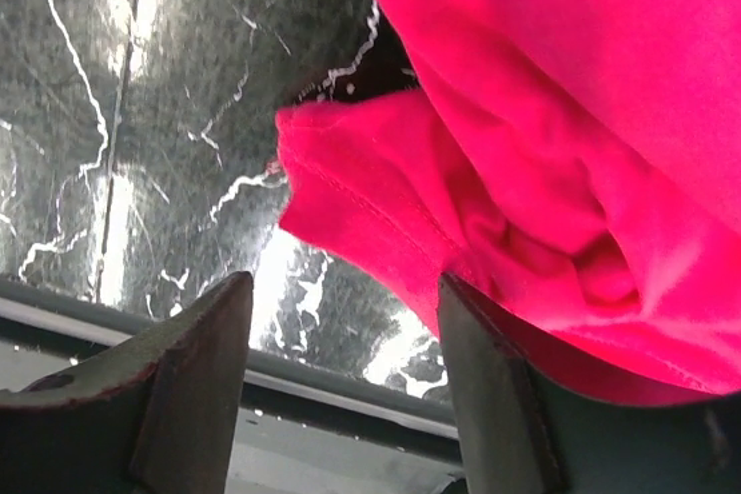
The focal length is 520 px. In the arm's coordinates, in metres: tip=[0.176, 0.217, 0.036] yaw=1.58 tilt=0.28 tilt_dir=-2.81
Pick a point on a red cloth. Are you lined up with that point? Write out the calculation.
Red cloth: at (574, 162)
Spot straight below the gripper: (343, 269)
Error right in the image ≈ 0.054 m
Error up in the image ≈ 0.044 m
Image right, in the arm's axes = (cos(yaw), sin(yaw)) = (cos(1.58), sin(1.58)) = (-0.009, 1.000)
Image up, in the arm's axes = (-sin(yaw), cos(yaw)) = (-1.000, -0.009)
Move = error right × image right + error up × image up = 0.054 × (-0.009, 1.000) + 0.044 × (-1.000, -0.009) = (-0.044, 0.054) m
Target = tip + move = (0.176, 0.217) + (-0.044, 0.054) = (0.132, 0.271) m
Distance to move = √((-0.044)² + 0.054²) = 0.070 m
Lined up (within 0.02 m)? 0.070 ≥ 0.02, so no
